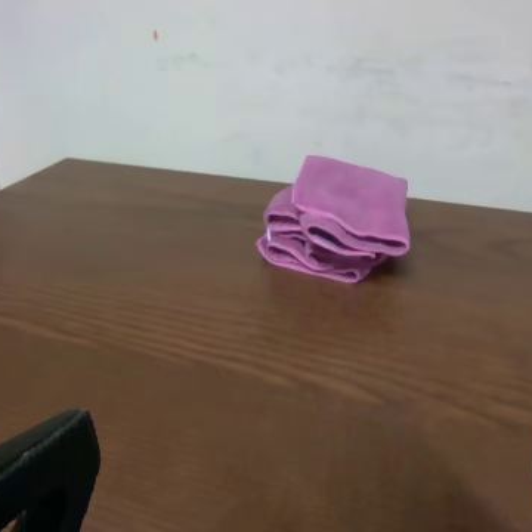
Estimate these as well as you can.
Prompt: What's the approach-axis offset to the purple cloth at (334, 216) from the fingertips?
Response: Approx. 31.9 centimeters.

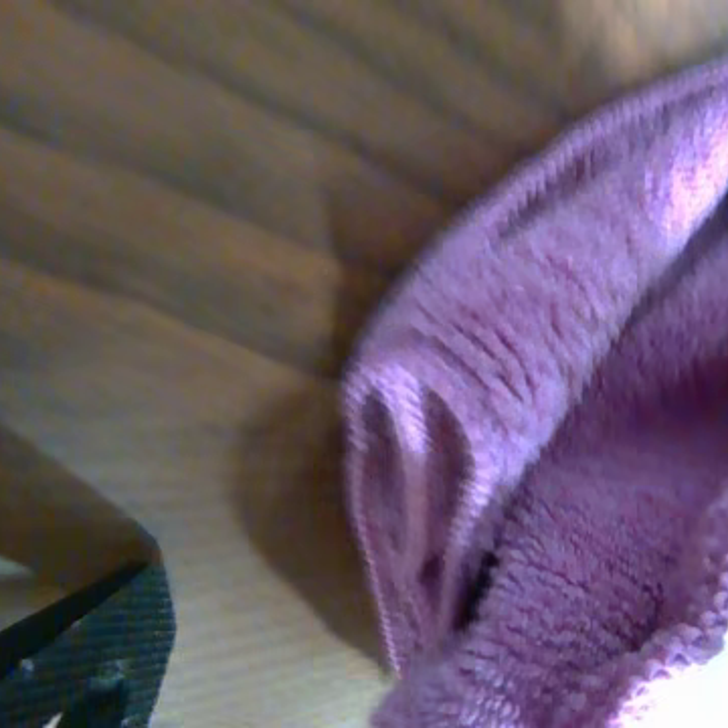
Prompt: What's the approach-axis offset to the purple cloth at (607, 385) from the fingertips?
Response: Approx. 3.8 centimeters.

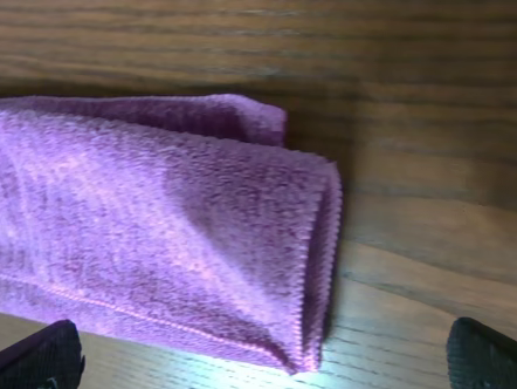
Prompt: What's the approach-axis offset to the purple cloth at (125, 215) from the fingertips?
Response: Approx. 6.2 centimeters.

